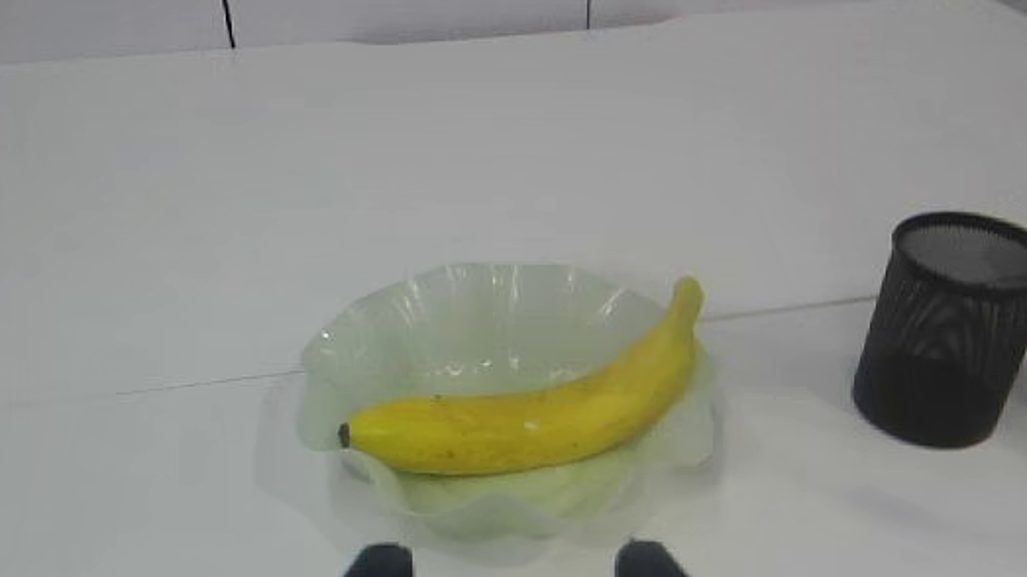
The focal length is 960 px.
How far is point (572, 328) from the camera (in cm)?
56.9
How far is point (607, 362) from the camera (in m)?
0.55
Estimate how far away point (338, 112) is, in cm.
89.8
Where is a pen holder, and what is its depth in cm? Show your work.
Pixel: (949, 330)
Edges: (902, 441), (991, 218)
Size in the image = √((991 − 902)² + (441 − 218)²) = 240 px
Real size ≈ 13.0 cm
Depth = focal length × real size ÷ size in the image = 960 × 13.0 ÷ 240 = 52.0 cm
